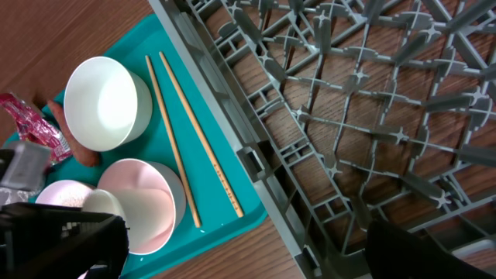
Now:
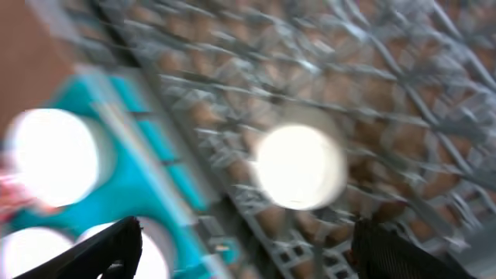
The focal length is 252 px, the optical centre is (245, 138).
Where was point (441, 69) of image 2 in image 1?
out of view
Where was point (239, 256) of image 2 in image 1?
[280, 192]
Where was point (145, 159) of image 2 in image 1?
[196, 83]
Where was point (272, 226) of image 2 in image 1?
[307, 181]
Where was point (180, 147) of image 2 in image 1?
[225, 86]
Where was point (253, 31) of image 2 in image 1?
out of view
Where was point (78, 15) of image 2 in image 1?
out of view
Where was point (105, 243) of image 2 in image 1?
on the gripper
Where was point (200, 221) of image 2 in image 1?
[245, 149]
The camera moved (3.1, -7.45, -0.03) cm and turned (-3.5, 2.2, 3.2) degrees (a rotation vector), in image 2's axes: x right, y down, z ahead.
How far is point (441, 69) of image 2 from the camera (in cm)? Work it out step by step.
Match in image 1: out of view, so can't triangulate
Depth by eye ≈ 21.7 cm
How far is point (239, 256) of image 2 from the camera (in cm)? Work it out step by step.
Match in image 1: (280, 192)
Lens distortion: small
Corrected for the turn = (280, 192) rotated by (3.5, -2.2, -3.2) degrees = (272, 174)
Disparity in y = 174 - 256 = -82 px
Pixels from centre = 174 - 138 = 36 px
Depth = (focal length · move down - pixels from centre · move ahead) / disparity = (252 · (-7.45) - 36 · (-0.03)) / (-82) = (-1877.4 - (-1.08)) / (-82) = -1876.32 / (-82) = 22.9 cm
